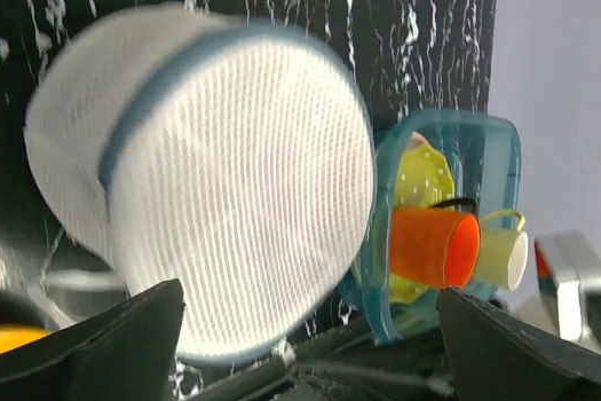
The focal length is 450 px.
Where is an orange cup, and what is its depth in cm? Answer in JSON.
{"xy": [435, 241], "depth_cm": 46.5}
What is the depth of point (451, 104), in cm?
64.9
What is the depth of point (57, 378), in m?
0.078
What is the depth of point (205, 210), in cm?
19.6
